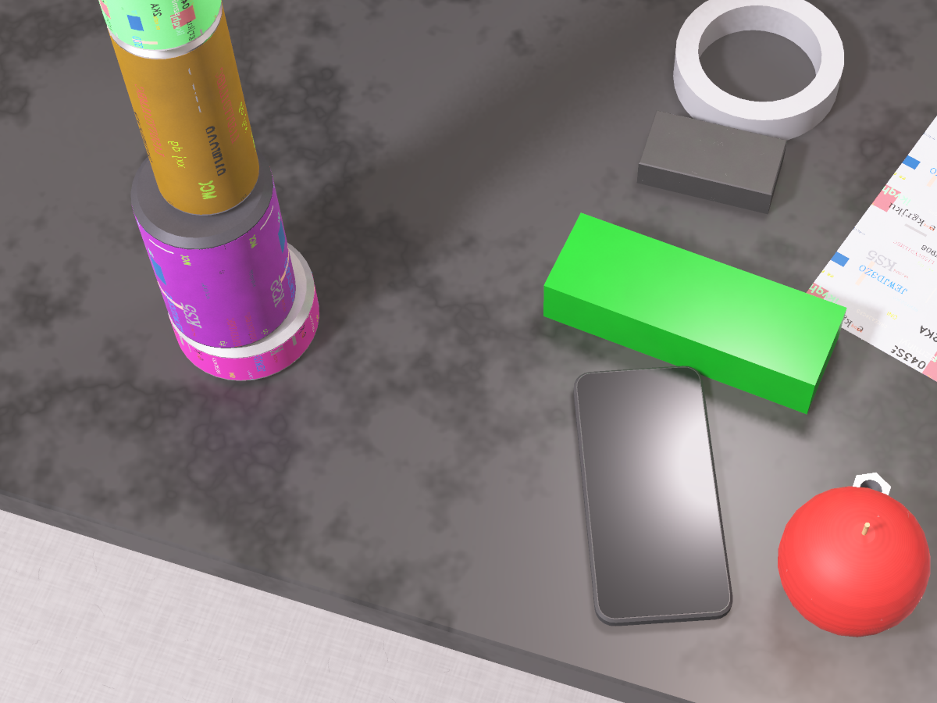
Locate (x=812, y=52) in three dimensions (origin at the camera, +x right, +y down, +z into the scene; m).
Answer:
(0.216, -0.188, 1.134)

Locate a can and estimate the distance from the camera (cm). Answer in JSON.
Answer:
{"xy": [193, 120], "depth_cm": 84.9}

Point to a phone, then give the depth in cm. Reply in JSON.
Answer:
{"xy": [651, 497], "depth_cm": 98.5}

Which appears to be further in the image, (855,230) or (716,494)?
(855,230)

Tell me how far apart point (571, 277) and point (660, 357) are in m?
0.07

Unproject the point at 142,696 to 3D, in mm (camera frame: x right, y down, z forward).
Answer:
(-286, 303, 1582)

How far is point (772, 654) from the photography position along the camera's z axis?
947 mm

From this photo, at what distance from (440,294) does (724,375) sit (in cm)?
17.3

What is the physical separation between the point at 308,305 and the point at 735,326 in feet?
0.79

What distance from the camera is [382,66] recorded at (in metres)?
1.15

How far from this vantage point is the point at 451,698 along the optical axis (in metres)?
1.57

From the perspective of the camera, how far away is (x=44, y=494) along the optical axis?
1008 mm

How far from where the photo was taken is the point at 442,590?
3.187 ft

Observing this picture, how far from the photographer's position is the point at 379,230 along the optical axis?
1088mm

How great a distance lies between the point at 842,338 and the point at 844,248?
6.2 cm

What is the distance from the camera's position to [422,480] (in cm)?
100.4

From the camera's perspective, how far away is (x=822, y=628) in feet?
3.04

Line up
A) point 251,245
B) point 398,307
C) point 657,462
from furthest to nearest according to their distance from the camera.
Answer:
1. point 398,307
2. point 657,462
3. point 251,245

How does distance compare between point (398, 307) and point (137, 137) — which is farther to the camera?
point (137, 137)
